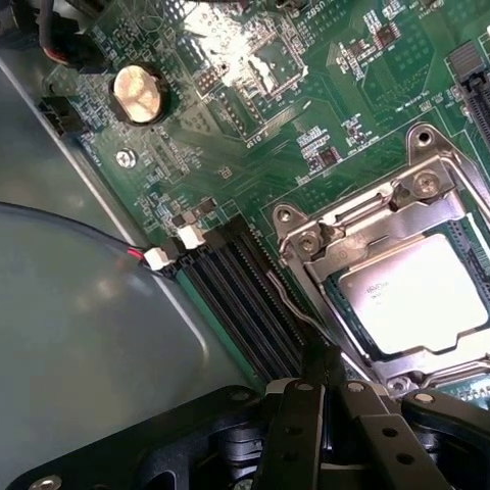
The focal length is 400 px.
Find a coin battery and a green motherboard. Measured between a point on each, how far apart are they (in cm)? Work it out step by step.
Coin battery: pixel (141, 93), depth ≈ 14.7 cm
Green motherboard: pixel (271, 153), depth ≈ 14.7 cm
Difference across the image ≈ 5.3 cm
Depth difference = 14.7 - 14.7 = 0.0 cm
Total distance = √(difference across the image² + depth difference²) = √(5.3² + 0.0²) = 5.3 cm
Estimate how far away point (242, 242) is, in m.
0.159
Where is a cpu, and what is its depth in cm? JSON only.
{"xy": [414, 291], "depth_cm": 14.3}
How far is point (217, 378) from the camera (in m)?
0.183
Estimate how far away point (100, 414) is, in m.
0.132
